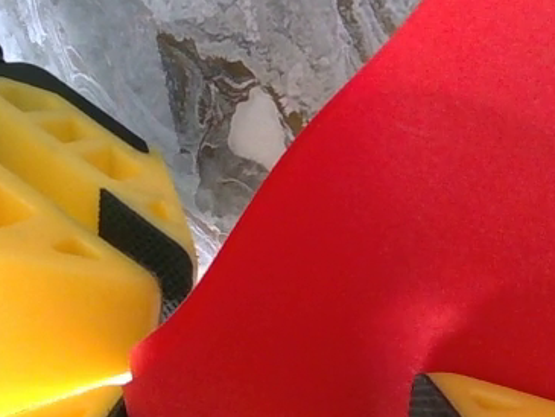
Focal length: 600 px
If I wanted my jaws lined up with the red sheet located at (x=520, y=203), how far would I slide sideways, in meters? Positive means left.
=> -0.030
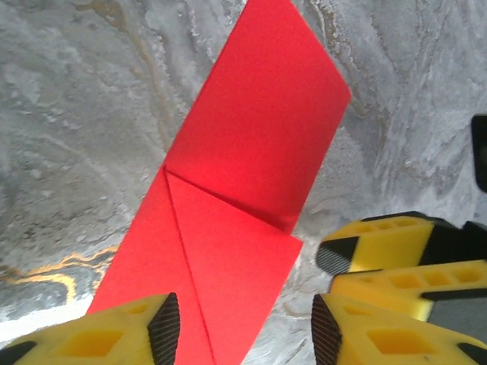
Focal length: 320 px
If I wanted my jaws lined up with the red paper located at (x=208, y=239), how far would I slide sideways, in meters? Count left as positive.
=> 0.017
